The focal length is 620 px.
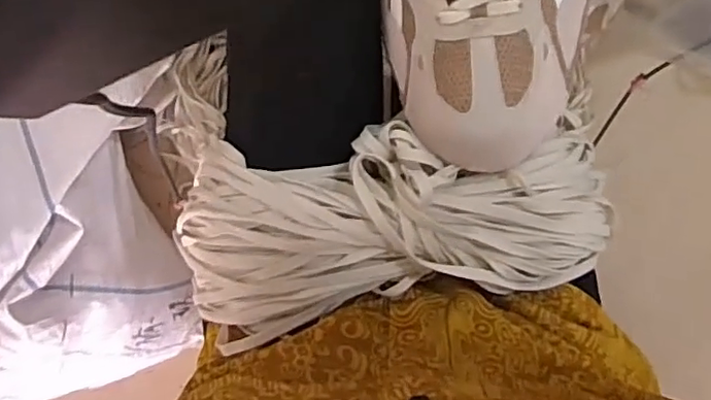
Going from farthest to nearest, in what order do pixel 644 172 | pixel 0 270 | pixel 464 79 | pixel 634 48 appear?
pixel 644 172 → pixel 634 48 → pixel 0 270 → pixel 464 79

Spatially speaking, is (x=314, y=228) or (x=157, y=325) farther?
(x=157, y=325)

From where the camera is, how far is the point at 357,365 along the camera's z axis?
1.291 ft

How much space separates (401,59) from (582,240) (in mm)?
178

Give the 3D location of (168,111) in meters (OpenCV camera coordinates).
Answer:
(-0.232, -0.110, 0.774)

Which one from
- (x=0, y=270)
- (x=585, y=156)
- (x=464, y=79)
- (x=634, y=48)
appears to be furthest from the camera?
(x=634, y=48)

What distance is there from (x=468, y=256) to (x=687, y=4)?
0.475 meters

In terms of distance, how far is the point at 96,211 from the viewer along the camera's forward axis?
711 mm

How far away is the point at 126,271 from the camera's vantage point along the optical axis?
0.708 metres

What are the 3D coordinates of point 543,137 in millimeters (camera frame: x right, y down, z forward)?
(126, -42, 417)

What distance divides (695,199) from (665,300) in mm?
142

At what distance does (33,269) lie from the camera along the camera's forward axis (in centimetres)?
66.5

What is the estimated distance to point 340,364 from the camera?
39.4 cm

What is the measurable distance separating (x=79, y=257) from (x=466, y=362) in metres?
0.481

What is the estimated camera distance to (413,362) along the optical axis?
1.297 feet

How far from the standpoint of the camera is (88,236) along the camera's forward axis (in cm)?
70.1

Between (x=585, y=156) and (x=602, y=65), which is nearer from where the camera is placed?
(x=585, y=156)

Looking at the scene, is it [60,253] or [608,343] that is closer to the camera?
[608,343]

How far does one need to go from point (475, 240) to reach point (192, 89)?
0.449 metres

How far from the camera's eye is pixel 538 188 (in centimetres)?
41.1

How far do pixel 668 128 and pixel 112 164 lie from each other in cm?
69.5

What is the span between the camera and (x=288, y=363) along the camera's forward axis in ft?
1.303

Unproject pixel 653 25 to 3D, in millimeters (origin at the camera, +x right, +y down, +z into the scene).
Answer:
(340, -199, 710)
